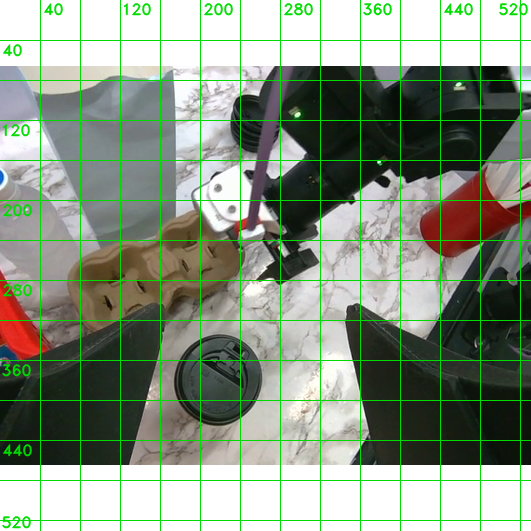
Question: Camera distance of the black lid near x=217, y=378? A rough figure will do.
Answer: 13 in.

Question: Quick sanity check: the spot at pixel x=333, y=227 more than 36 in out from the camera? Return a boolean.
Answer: False

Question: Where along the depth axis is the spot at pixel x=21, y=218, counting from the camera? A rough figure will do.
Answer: 11 in.

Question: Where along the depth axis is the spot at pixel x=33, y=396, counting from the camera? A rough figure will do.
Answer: 3 in.

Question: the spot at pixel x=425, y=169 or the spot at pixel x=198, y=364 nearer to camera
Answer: The spot at pixel x=425, y=169.

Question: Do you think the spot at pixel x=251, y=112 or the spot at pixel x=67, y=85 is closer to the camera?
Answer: The spot at pixel x=67, y=85.

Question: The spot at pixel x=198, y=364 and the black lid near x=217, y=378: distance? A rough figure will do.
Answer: 1 in.

